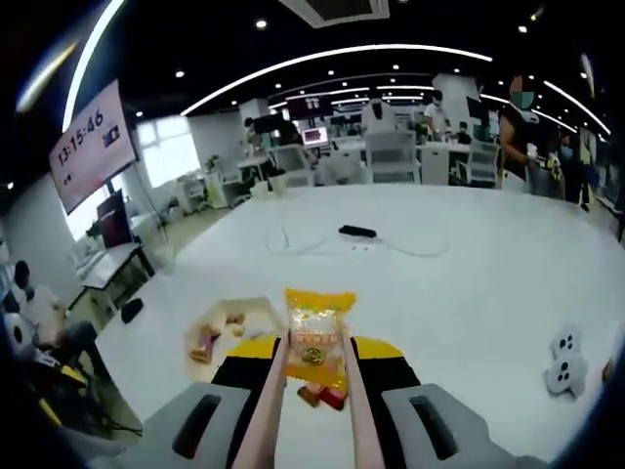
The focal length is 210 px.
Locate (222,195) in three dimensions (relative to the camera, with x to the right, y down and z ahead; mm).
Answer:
(-1797, -909, 3641)

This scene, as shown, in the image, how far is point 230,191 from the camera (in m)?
3.730

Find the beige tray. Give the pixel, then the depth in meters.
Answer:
[217, 327], 0.363 meters

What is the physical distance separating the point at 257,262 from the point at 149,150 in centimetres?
502.4

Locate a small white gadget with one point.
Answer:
(562, 360)

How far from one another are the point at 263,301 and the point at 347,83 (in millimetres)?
6608

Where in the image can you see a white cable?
(418, 254)

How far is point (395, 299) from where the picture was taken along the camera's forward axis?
367mm

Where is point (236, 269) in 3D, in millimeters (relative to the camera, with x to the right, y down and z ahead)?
(-221, 73, 551)

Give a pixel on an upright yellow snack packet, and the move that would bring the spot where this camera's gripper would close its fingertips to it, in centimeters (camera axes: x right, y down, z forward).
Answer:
(314, 331), offset (-1.2, 0.1, -0.5)

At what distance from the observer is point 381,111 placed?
1.850 m

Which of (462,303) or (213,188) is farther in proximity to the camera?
(213,188)

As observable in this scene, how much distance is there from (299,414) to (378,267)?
348 millimetres

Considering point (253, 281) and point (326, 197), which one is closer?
point (253, 281)

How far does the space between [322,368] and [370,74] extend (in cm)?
607.6

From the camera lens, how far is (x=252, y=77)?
2948mm

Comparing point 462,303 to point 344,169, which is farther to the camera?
point 344,169

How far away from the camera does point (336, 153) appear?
8.209 ft

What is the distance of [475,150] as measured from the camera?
72.40 inches

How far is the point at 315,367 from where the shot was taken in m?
0.111

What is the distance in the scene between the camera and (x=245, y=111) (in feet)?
16.684
